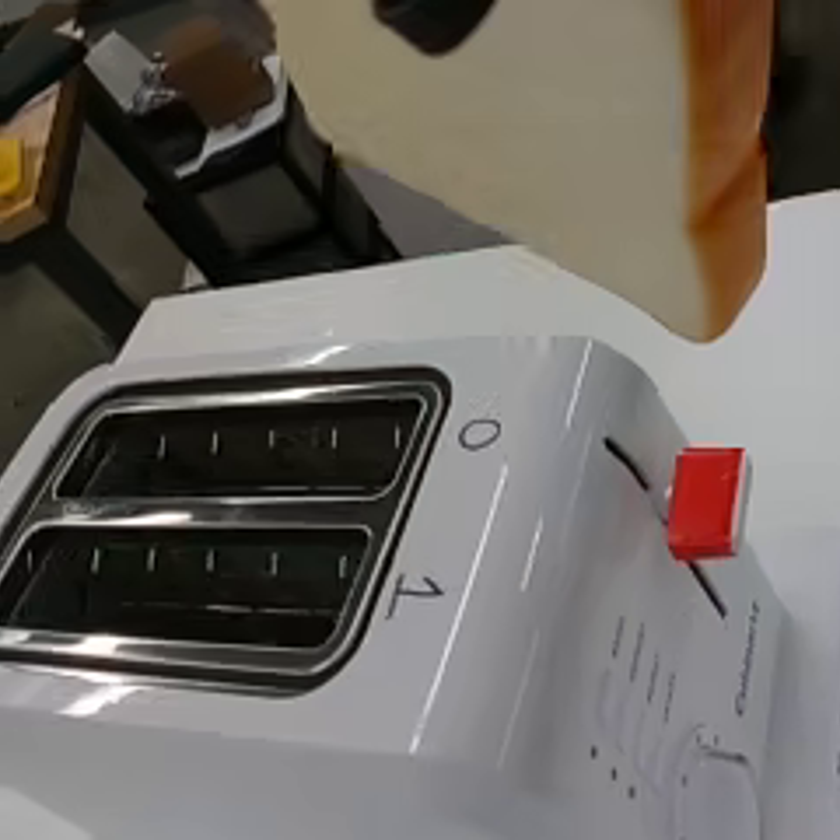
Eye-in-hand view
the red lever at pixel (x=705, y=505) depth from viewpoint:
31 cm.
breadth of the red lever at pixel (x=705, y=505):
2 cm.
